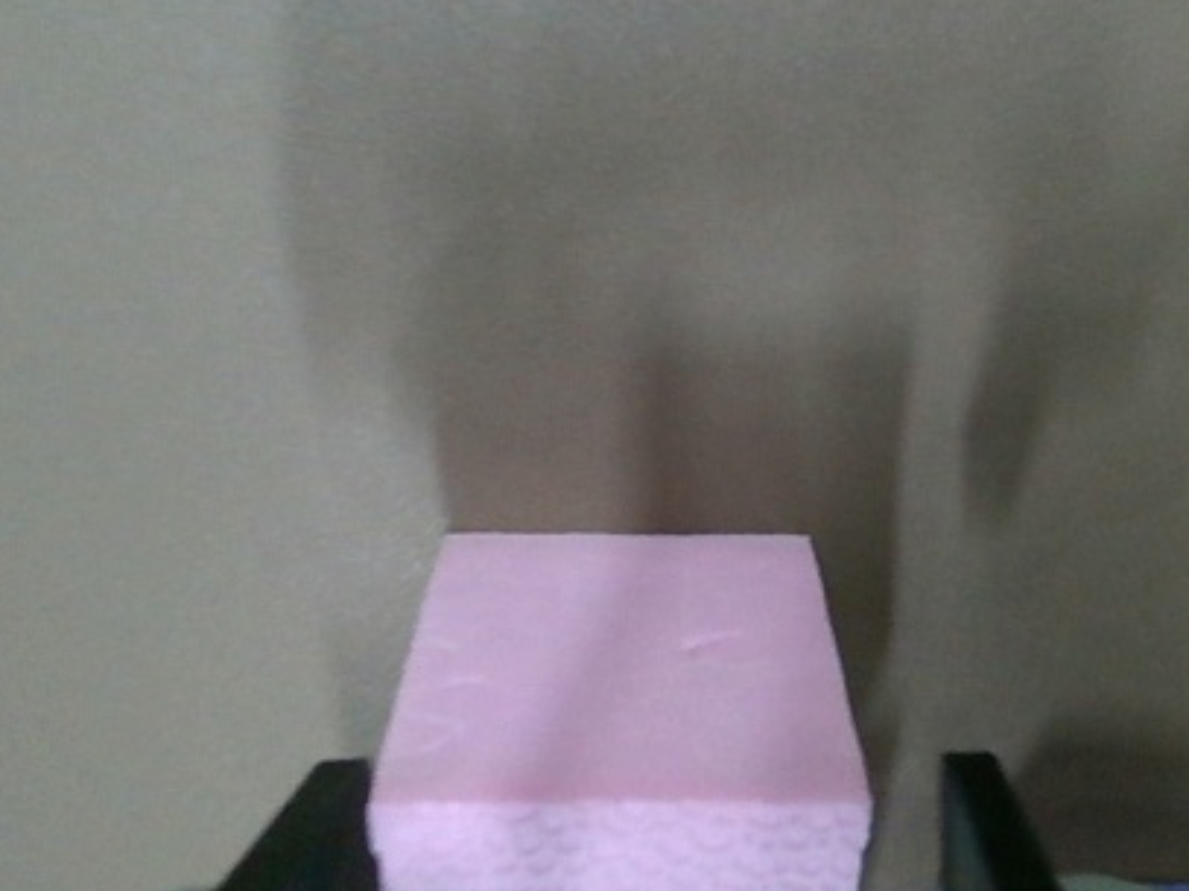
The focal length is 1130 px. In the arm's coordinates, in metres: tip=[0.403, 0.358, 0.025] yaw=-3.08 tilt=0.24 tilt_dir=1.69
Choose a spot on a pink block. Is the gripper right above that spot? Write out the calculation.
Pink block: at (620, 801)
Going straight down, the gripper lands at: (658, 786)
Error right in the picture ≈ -0.003 m
Error up in the picture ≈ 0.023 m
Picture right, in the arm's axes = (cos(yaw), sin(yaw)) = (cos(-3.08), sin(-3.08)) = (-0.998, -0.062)
Picture up, in the arm's axes = (-sin(yaw), cos(yaw)) = (0.062, -0.998)
Move = error right · picture right + error up · picture up = -0.003 · (-0.998, -0.062) + 0.023 · (0.062, -0.998) = (0.004, -0.023) m
Goal = tip + move = (0.403, 0.358) + (0.004, -0.023) = (0.407, 0.335) m
Length of the move = √(0.004² + (-0.023)²) = 0.023 m
Lined up (within 0.02 m)? 0.023 ≥ 0.02, so no
